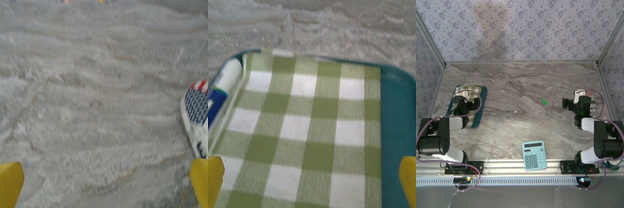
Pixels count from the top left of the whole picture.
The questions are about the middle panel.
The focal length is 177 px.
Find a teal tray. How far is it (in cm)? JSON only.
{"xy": [414, 113], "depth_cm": 17.1}
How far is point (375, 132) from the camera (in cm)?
15.7
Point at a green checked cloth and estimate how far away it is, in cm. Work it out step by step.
Pixel: (306, 122)
Opposite edges: (223, 129), (380, 129)
Size in the image = 380 − 223 = 157 px
Actual size ≈ 14.4 cm
Depth = focal length × actual size / size in the image = 177 × 14.4 / 157 = 16.2 cm
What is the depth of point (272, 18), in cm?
28.7
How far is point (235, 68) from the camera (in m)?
0.198
